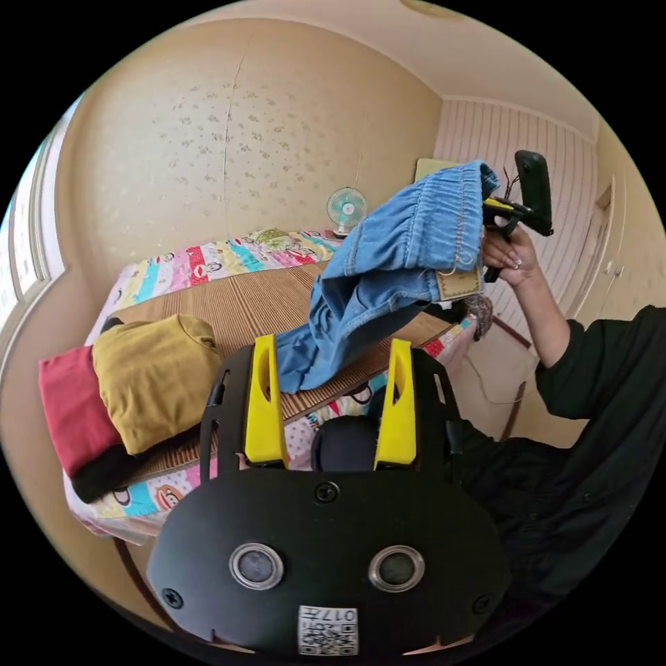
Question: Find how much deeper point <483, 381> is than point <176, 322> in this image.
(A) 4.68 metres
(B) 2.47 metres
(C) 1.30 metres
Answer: (C)

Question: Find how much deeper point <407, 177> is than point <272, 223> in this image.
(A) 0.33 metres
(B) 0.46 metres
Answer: (B)

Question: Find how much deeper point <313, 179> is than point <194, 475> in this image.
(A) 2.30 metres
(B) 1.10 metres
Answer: (B)

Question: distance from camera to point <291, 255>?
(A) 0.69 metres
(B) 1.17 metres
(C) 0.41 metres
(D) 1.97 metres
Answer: (B)

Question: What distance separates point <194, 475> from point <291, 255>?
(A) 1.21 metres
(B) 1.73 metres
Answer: (A)

